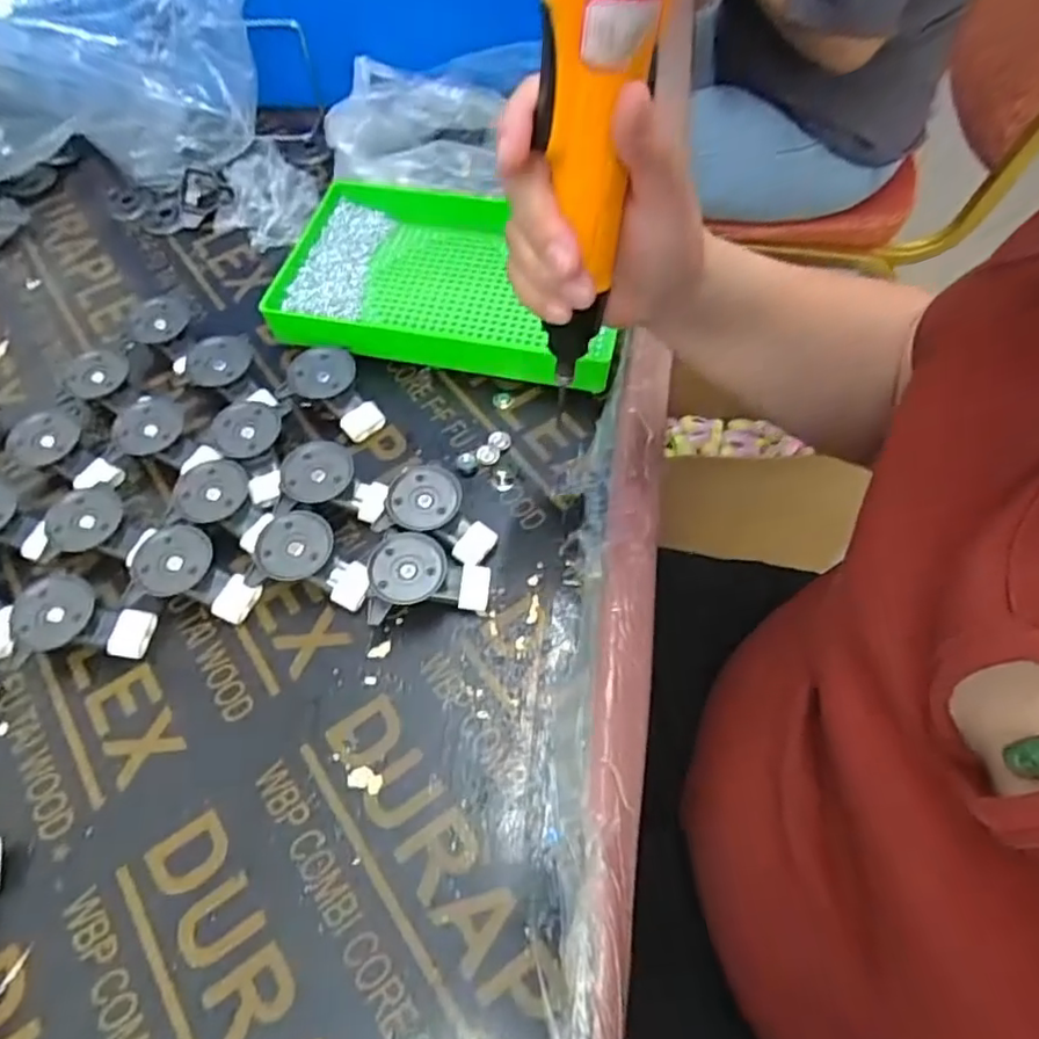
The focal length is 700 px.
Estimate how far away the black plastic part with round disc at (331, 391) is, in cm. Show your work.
Opposite edges: (296, 355), (386, 425)
Actual size ≈ 7.6 cm
Size in pixels = √((386 − 296)² + (425 − 355)²) = 114 px
Depth = focal length × actual size ÷ size in pixels = 700 × 7.6 ÷ 114 = 46.7 cm
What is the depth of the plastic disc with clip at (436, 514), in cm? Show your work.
Opposite edges: (390, 483), (497, 542)
Actual size ≈ 7.3 cm
Size in pixels = √((497 − 390)² + (542 − 483)²) = 122 px
Depth = focal length × actual size ÷ size in pixels = 700 × 7.3 ÷ 122 = 41.9 cm
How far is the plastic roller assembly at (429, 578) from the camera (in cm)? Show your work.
Opposite edges: (367, 573), (491, 573)
Actual size ≈ 7.0 cm
Size in pixels = 491 − 367 = 124 px
Depth = focal length × actual size ÷ size in pixels = 700 × 7.0 ÷ 124 = 39.5 cm
